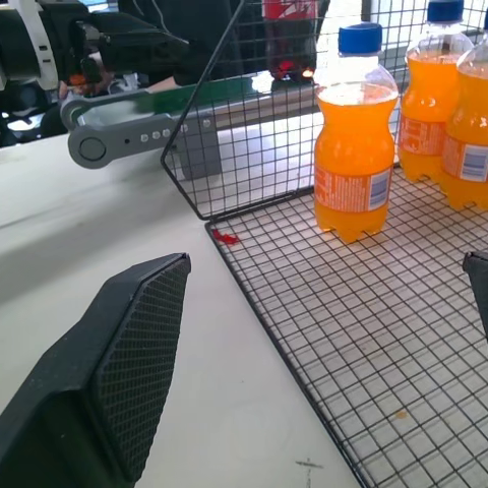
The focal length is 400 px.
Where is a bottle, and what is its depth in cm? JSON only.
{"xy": [357, 96], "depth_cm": 27.5}
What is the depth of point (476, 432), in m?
0.21
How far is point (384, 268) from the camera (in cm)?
31.5
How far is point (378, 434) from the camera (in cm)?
21.0
